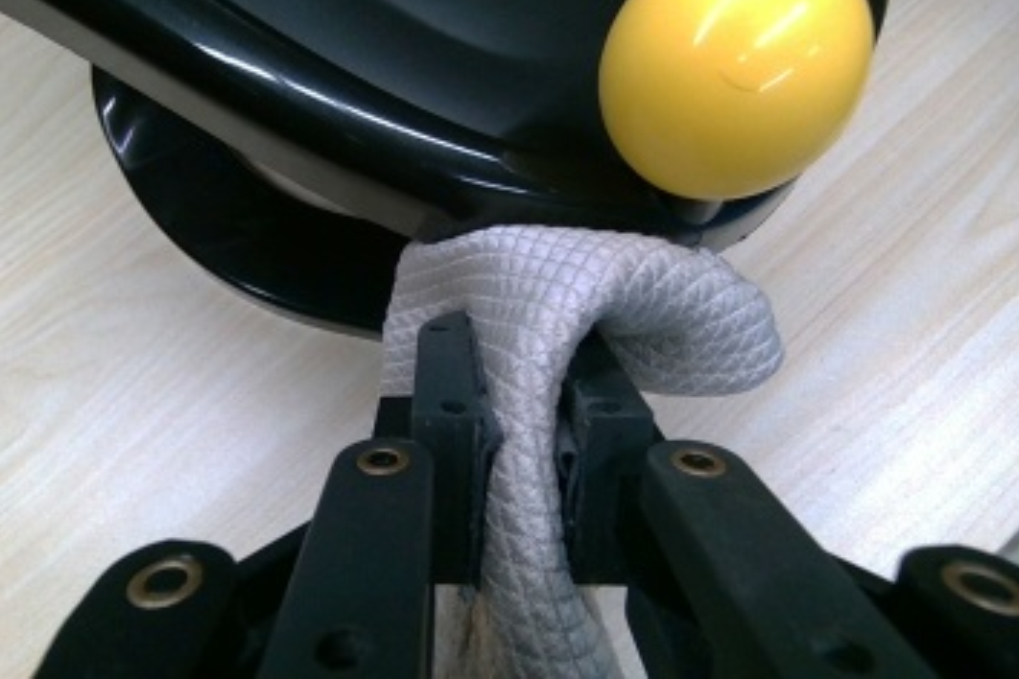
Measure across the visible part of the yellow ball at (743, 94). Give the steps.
Physical span ~ 4.1 cm
Edge pixels: (600, 94), (862, 94)
Apparent span = 862 - 600 = 262 px
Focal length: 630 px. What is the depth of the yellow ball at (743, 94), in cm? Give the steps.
Distance from the camera = focal length * physical span / apparent span = 630 * 4.1 / 262 = 9.9 cm
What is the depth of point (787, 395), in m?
0.196
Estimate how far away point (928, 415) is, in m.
0.190
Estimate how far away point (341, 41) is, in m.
0.115
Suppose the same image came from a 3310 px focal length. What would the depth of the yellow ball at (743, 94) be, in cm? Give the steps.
Distance from the camera = focal length * physical span / apparent span = 3310 * 4.1 / 262 = 51.8 cm
